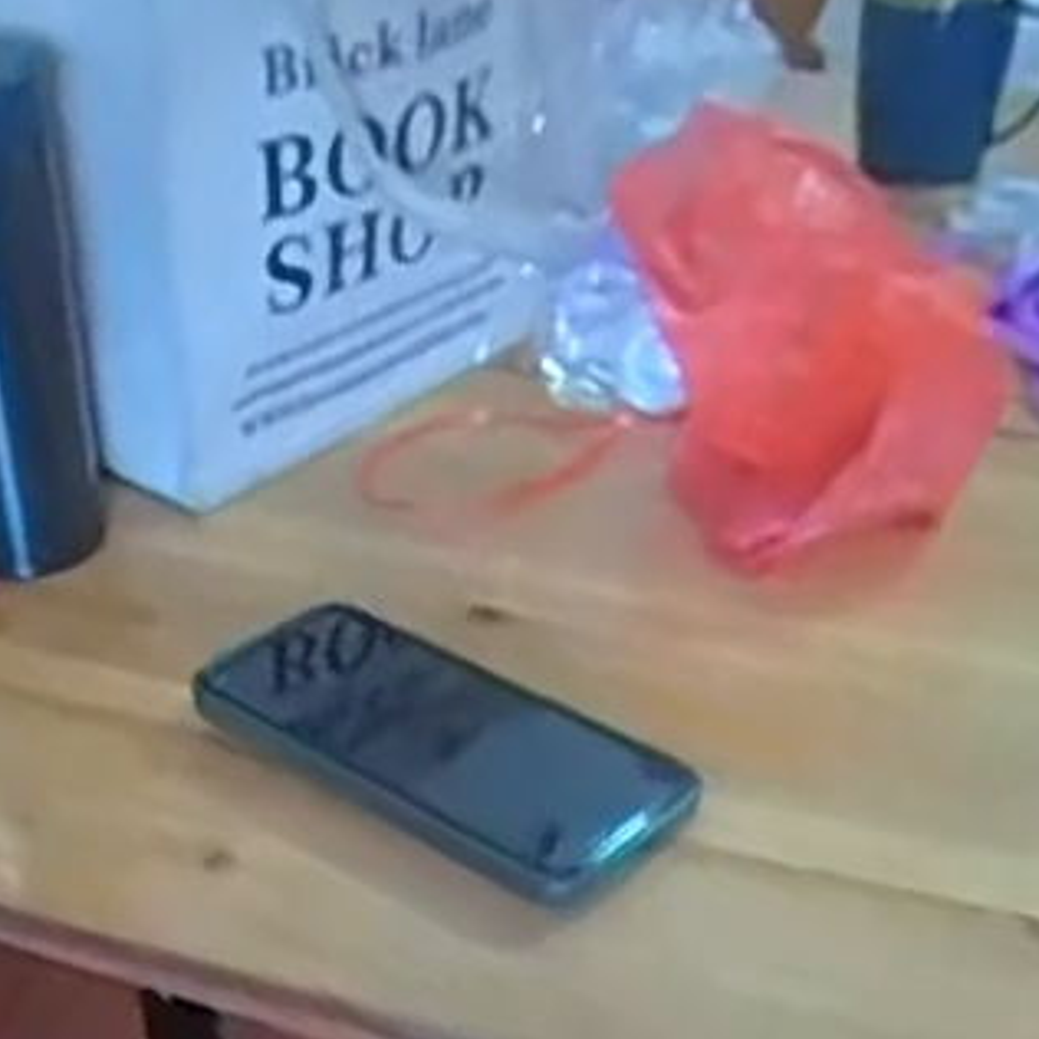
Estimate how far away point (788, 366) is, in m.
0.65
